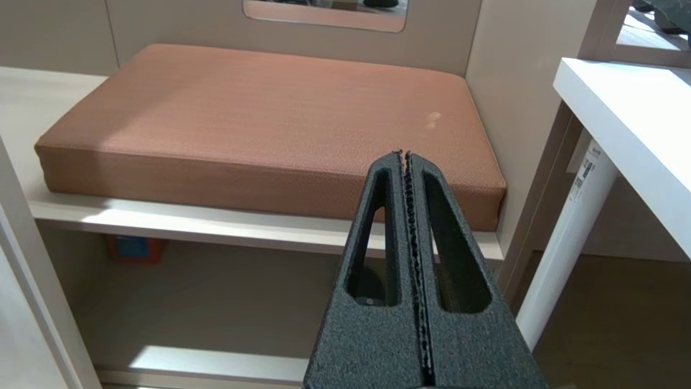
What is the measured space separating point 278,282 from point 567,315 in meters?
0.70

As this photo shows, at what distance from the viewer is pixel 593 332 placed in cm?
107.2

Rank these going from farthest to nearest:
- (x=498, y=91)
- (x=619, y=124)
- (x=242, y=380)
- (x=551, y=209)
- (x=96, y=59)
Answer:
1. (x=96, y=59)
2. (x=242, y=380)
3. (x=498, y=91)
4. (x=551, y=209)
5. (x=619, y=124)

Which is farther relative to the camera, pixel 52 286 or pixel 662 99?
pixel 52 286

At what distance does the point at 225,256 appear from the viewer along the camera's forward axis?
108.3cm

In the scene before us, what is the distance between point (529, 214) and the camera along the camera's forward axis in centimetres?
60.0

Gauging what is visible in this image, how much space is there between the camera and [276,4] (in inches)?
37.75

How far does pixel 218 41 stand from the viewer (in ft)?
3.30

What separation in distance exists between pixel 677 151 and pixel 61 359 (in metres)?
0.83

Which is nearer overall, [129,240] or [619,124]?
[619,124]

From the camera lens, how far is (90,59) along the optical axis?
1.05 m

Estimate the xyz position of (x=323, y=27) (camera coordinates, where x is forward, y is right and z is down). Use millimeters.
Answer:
(974, -48, -351)

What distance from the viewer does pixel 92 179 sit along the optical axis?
2.237 ft

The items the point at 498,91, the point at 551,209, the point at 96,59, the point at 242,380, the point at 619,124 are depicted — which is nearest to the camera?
the point at 619,124

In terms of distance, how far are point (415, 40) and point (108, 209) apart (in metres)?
0.67

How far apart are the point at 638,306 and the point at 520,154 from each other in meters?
0.80

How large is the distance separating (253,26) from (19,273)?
24.92 inches

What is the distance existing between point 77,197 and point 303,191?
340mm

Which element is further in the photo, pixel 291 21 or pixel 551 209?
pixel 291 21

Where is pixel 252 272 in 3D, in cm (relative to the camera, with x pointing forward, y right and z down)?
(105.9, -21.3, 17.7)

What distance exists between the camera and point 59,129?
68.3cm

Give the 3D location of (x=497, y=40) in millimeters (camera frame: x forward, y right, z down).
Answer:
(776, 257, -260)

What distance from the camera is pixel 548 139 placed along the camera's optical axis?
537mm
